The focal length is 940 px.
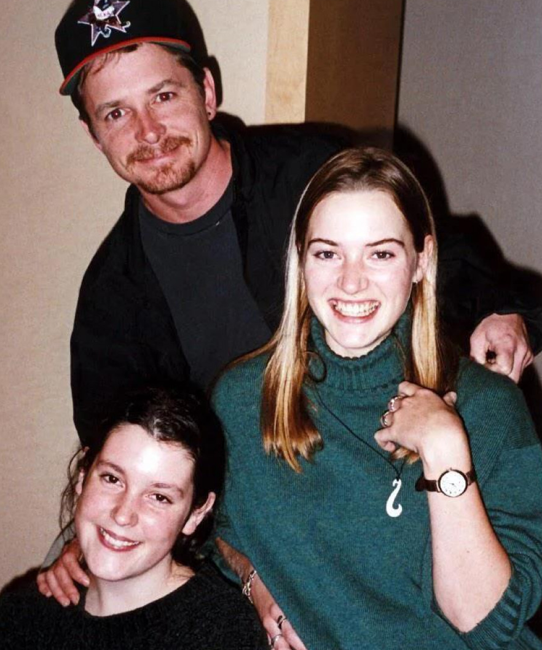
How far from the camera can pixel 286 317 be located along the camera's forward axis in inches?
61.3

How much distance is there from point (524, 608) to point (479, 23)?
2194 mm

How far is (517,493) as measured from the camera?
1.36 meters

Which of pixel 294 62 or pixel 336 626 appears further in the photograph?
pixel 294 62

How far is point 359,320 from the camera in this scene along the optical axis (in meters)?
1.41

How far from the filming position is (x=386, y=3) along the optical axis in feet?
8.30

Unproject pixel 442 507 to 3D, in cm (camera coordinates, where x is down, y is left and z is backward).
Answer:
(25, -23, -128)

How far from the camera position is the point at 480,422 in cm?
140

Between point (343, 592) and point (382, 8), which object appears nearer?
point (343, 592)

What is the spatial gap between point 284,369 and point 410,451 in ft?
0.84

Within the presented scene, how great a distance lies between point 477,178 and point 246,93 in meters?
1.30

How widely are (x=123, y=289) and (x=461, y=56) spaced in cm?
163

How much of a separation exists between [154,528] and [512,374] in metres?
0.64

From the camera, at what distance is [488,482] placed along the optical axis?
4.52 feet

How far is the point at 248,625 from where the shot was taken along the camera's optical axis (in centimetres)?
146

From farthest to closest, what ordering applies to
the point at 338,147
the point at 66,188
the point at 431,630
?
1. the point at 66,188
2. the point at 338,147
3. the point at 431,630

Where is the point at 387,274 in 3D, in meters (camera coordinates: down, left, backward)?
(-0.08, -0.17, -1.40)

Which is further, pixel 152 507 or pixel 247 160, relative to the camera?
pixel 247 160

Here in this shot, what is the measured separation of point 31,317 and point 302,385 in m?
1.06

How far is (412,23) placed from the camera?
3076mm

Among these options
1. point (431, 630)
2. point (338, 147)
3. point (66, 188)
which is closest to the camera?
point (431, 630)

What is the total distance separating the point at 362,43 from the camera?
2.32 metres

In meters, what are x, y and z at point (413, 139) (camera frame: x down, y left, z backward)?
(-0.62, -0.48, -3.14)
